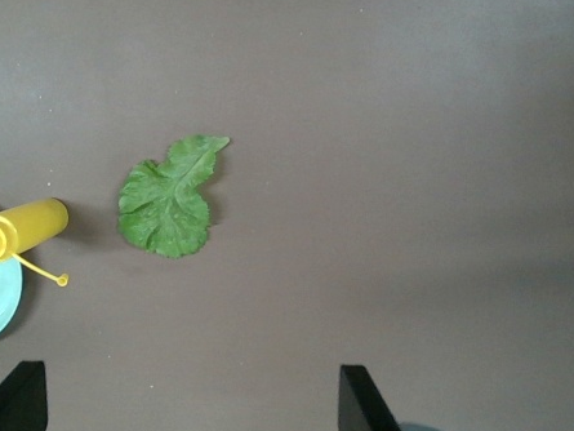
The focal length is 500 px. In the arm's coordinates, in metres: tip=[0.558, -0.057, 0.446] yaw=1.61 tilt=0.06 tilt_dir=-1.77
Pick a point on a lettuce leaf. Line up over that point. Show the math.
Lettuce leaf: at (169, 198)
Where the gripper would land: (240, 206)
Error right in the picture ~ -0.084 m
Error up in the picture ~ 0.012 m
Picture right, in the arm's axes = (cos(yaw), sin(yaw)) = (cos(1.61), sin(1.61)) = (-0.039, 0.999)
Picture up, in the arm's axes = (-sin(yaw), cos(yaw)) = (-0.999, -0.039)
Move = error right * picture right + error up * picture up = -0.084 * (-0.039, 0.999) + 0.012 * (-0.999, -0.039) = (-0.009, -0.084) m
New position = tip + move = (0.558, -0.057) + (-0.009, -0.084) = (0.549, -0.141) m
Distance to move = sqrt((-0.009)**2 + (-0.084)**2) = 0.084 m
Lined up already (within 0.02 m)? 0.084 >= 0.02, so no
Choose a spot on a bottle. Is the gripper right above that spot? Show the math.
Bottle: at (17, 227)
Where the gripper would land: (240, 206)
Error right in the picture ~ -0.215 m
Error up in the picture ~ -0.004 m
Picture right, in the arm's axes = (cos(yaw), sin(yaw)) = (cos(1.61), sin(1.61)) = (-0.039, 0.999)
Picture up, in the arm's axes = (-sin(yaw), cos(yaw)) = (-0.999, -0.039)
Move = error right * picture right + error up * picture up = -0.215 * (-0.039, 0.999) + (-0.004) * (-0.999, -0.039) = (0.012, -0.215) m
New position = tip + move = (0.558, -0.057) + (0.012, -0.215) = (0.570, -0.272) m
Distance to move = sqrt(0.012**2 + (-0.215)**2) = 0.215 m
Lined up (within 0.02 m)? 0.215 >= 0.02, so no
